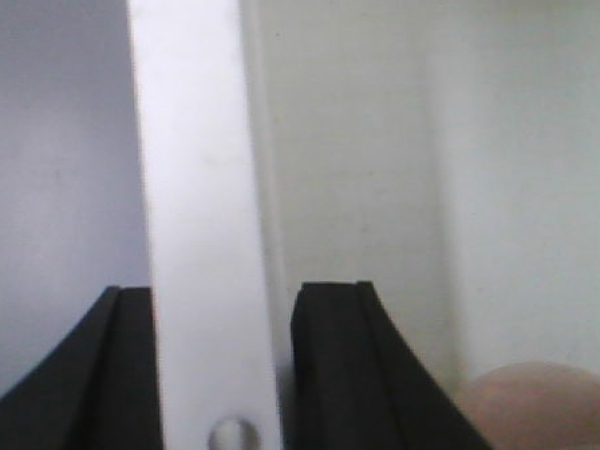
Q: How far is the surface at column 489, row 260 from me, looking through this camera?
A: It's 0.326 m away.
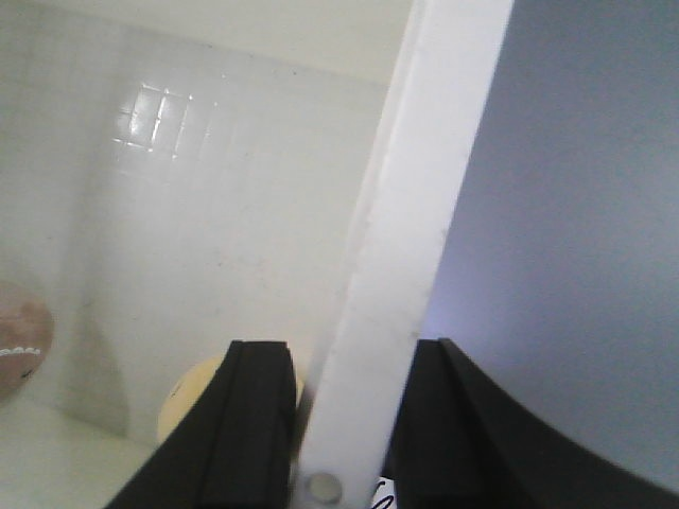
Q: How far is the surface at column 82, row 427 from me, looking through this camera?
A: It's 0.337 m away.
